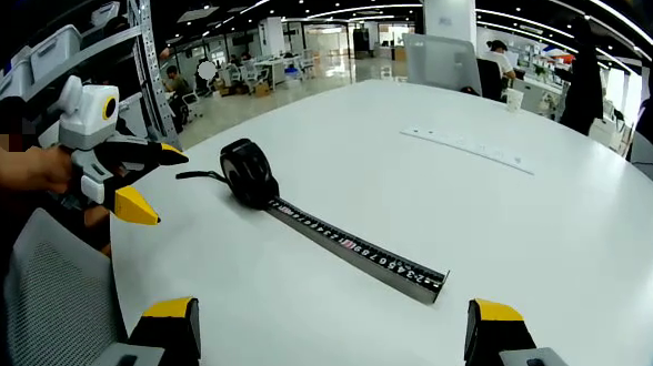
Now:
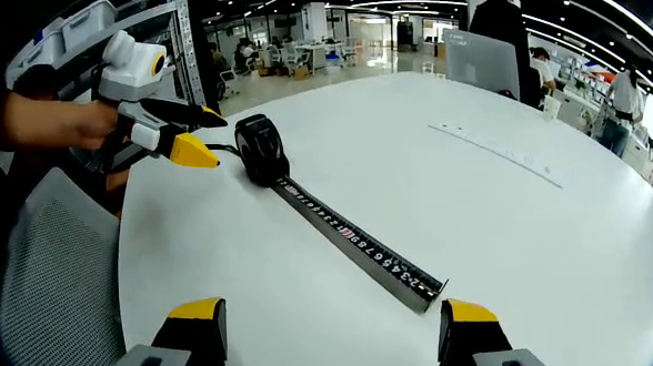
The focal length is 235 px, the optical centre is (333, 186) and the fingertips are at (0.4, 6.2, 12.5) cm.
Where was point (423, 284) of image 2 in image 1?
[429, 278]
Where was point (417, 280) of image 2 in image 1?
[421, 275]
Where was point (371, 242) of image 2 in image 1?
[373, 249]
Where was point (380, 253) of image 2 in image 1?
[383, 258]
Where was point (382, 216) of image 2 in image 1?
[376, 224]
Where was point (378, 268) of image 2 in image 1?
[384, 271]
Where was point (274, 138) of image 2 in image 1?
[263, 161]
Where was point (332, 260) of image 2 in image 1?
[338, 270]
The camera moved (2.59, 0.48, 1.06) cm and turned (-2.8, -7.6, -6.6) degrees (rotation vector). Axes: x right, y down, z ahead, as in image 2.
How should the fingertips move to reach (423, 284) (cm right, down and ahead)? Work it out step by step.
Match in image 1: (429, 278)
Lens distortion: large, but it has little effect on this depth
Corrected for the turn = (429, 278) rotated by (2.8, 7.6, 6.6) degrees = (454, 283)
Parallax in x = 454 - 423 = 31 px
Pixels from centre = 454 - 333 = 121 px
Depth = (focal length * move right - pixels from centre * move ahead) / parallax = (235 * 2.59 - 121 * 1.06) / 31 = (608.65 - 128.26) / 31 = 480.39 / 31 = 15.5 cm
Right of the camera ≈ 6.7 cm
Down from the camera ≈ 7.3 cm
Offset = (right, down, depth) - fingertips = (6.7, 7.3, 15.5) - (0.4, 6.2, 12.5) = (6.3, 1.1, 3.0) cm
Between the fingers? no
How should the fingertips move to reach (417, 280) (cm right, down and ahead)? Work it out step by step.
Match in image 1: (421, 275)
Lens distortion: large, but it has little effect on this depth
Corrected for the turn = (421, 275) rotated by (2.8, 7.6, 6.6) degrees = (446, 278)
Parallax in x = 446 - 417 = 29 px
Pixels from centre = 446 - 333 = 113 px
Depth = (focal length * move right - pixels from centre * move ahead) / parallax = (235 * 2.59 - 113 * 1.06) / 29 = (608.65 - 119.78) / 29 = 488.87 / 29 = 16.9 cm
Right of the camera ≈ 6.6 cm
Down from the camera ≈ 7.5 cm
Offset = (right, down, depth) - fingertips = (6.6, 7.5, 16.9) - (0.4, 6.2, 12.5) = (6.2, 1.3, 4.4) cm
Between the fingers? no
